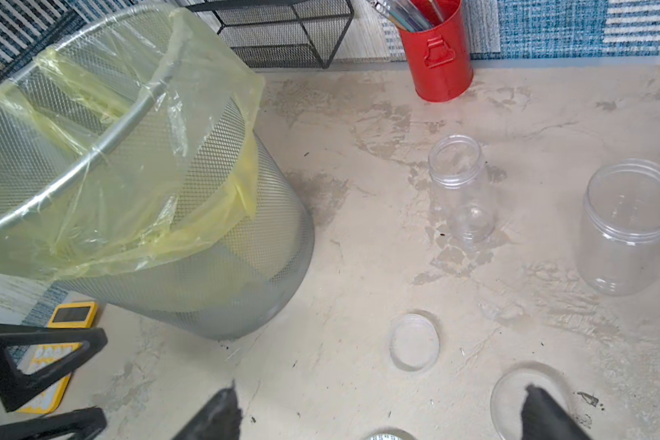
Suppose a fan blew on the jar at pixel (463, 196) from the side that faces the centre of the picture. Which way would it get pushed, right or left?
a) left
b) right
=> b)
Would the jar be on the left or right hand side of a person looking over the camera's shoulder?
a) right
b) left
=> a)
